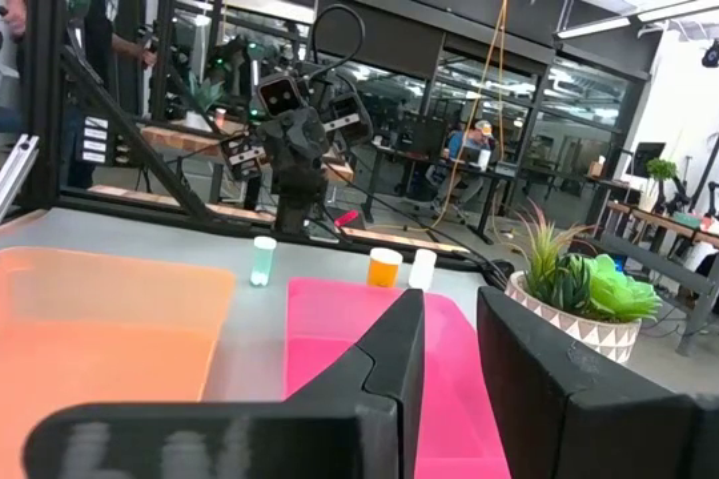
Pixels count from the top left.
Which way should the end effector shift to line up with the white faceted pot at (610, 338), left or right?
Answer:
right
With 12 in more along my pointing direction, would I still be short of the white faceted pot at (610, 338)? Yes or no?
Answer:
no
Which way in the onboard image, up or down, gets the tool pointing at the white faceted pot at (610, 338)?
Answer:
down
